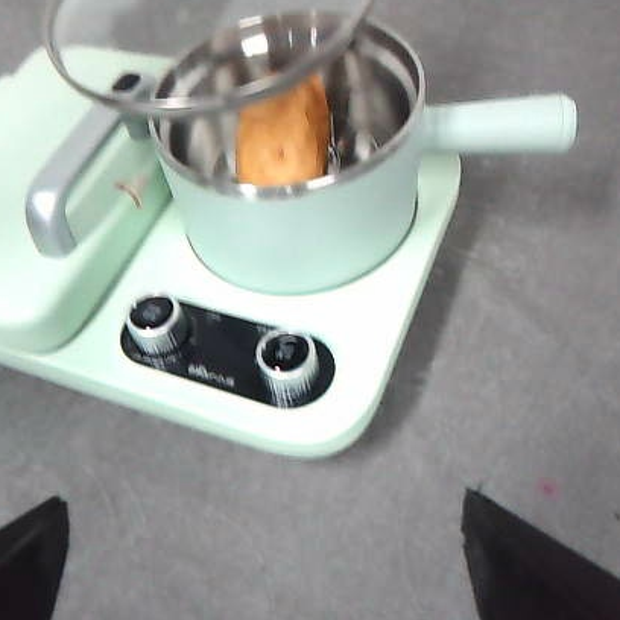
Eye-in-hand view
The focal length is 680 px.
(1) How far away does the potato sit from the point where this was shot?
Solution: 379 mm
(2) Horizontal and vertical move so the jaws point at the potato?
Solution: right 9 mm; up 48 mm
